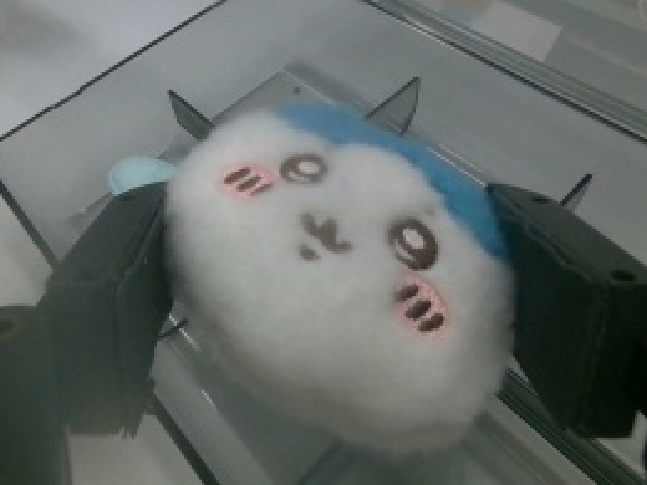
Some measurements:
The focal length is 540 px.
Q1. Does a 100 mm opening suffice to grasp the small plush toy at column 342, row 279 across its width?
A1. Yep

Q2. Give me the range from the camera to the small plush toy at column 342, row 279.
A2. Approximately 0.075 m

